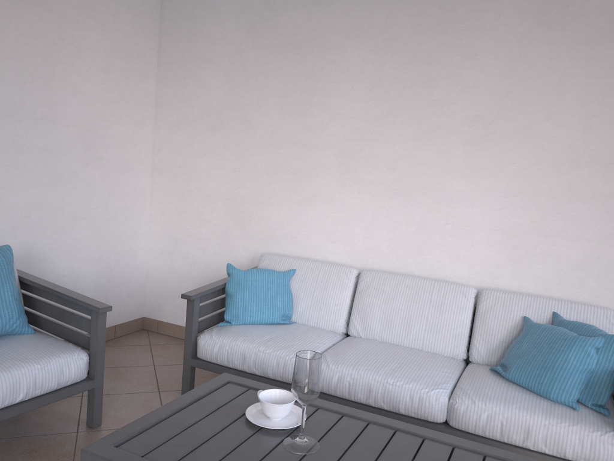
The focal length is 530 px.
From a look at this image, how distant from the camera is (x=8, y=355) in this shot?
7.42 ft

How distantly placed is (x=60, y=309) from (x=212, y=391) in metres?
1.14

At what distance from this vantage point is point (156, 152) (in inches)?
154

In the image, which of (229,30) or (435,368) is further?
(229,30)

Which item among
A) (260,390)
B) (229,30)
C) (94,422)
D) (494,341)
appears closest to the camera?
(260,390)

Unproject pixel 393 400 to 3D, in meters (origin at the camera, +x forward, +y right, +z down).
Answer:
(2.39, 0.39, 0.76)

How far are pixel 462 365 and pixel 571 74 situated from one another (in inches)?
62.9

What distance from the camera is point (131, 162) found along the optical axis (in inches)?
147

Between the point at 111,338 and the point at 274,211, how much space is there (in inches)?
58.8

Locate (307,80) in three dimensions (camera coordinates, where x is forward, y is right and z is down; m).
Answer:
(3.37, 0.01, -0.95)

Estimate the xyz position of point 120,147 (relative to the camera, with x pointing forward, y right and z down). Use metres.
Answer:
(3.64, -1.27, -0.56)

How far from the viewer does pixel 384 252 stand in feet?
10.6

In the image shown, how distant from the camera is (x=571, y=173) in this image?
9.07 feet

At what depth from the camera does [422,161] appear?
3089 mm

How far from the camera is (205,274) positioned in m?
3.79

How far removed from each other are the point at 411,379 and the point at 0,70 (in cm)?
262

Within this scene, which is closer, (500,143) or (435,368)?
(435,368)

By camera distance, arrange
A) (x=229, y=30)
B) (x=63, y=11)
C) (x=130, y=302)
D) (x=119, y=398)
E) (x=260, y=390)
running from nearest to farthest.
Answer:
(x=260, y=390) → (x=119, y=398) → (x=63, y=11) → (x=229, y=30) → (x=130, y=302)

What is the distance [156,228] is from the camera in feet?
13.0

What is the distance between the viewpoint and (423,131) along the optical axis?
3.08m

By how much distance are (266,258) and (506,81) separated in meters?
1.72

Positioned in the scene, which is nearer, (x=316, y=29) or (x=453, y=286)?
(x=453, y=286)

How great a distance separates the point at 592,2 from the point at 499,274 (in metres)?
1.47
